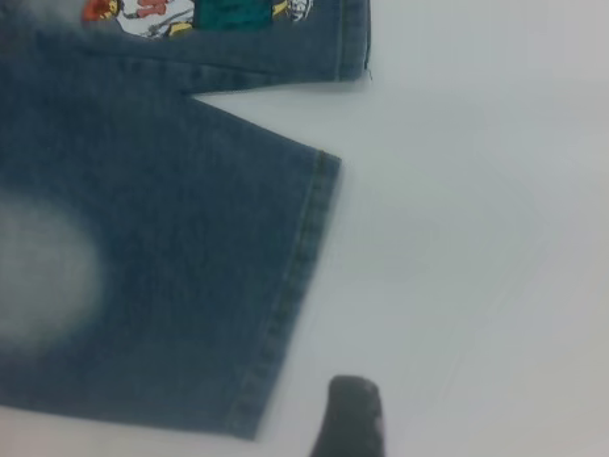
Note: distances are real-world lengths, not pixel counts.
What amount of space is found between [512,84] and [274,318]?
221mm

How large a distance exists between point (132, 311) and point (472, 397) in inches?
8.18

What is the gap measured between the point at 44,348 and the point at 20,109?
0.177m

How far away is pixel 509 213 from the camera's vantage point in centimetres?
49.2

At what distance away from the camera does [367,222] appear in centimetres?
49.9

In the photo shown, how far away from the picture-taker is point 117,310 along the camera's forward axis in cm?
49.2

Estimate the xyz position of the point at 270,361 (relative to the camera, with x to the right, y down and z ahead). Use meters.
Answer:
(-0.020, 0.078, 0.468)

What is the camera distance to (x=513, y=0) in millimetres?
558

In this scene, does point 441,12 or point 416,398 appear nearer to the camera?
point 416,398

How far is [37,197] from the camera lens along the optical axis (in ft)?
1.741

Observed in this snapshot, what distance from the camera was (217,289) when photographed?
490 mm

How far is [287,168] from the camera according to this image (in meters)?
0.516

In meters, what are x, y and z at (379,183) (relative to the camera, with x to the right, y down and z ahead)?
(0.048, -0.029, 0.509)

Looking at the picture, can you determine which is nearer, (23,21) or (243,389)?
(243,389)

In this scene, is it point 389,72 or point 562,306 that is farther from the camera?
point 389,72

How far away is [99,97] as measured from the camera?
55.5cm

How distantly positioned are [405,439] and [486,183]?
6.53 inches

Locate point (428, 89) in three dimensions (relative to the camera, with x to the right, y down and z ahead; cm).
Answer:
(8.2, -9.3, 53.4)

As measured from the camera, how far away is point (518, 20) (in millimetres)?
551

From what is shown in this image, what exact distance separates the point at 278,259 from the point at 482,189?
13.4cm

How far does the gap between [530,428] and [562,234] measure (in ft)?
0.387
